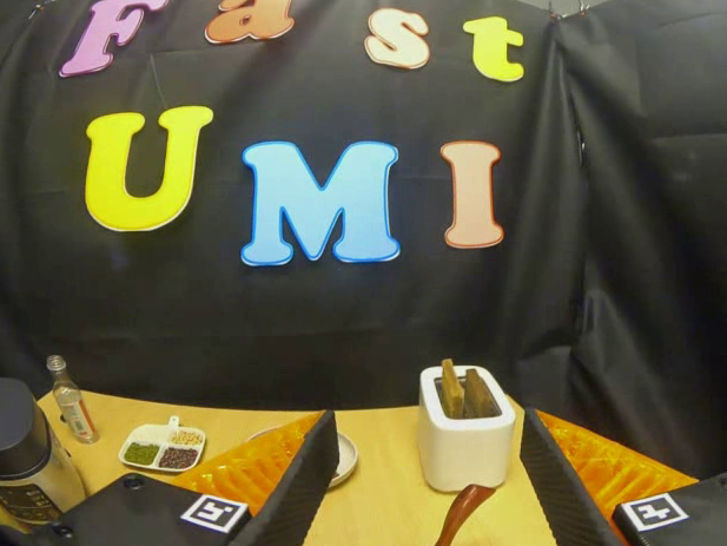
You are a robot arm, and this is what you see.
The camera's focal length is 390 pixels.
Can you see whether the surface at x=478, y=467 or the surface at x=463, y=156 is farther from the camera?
The surface at x=463, y=156
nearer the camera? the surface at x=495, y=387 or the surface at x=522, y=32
The surface at x=495, y=387
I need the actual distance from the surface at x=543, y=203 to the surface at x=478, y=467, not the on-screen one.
82.9 centimetres
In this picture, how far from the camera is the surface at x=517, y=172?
96.4 centimetres
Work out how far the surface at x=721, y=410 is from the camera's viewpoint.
51.1 centimetres
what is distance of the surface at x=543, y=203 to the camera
97.7 centimetres
